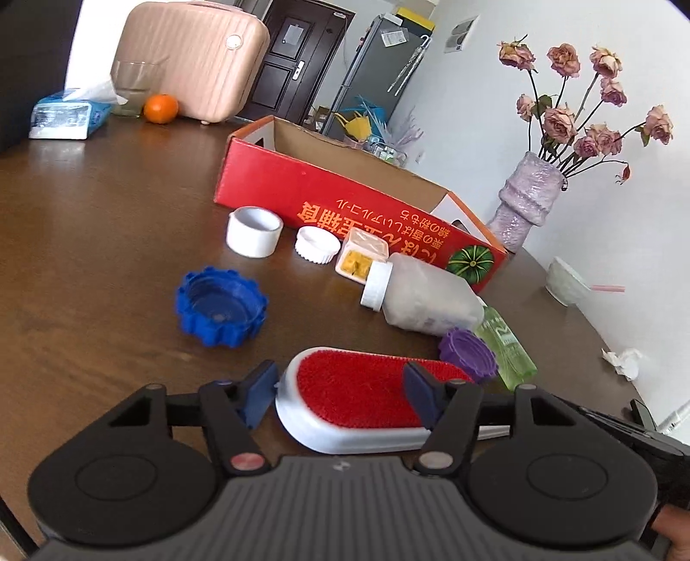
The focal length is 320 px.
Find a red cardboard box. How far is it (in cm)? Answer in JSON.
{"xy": [283, 168], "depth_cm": 27.4}
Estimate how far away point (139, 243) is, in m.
0.20
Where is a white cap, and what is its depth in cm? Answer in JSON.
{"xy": [379, 273], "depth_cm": 24.4}
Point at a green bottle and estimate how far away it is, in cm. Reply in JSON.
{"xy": [516, 367], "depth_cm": 24.8}
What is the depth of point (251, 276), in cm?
23.3
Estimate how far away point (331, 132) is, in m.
2.91
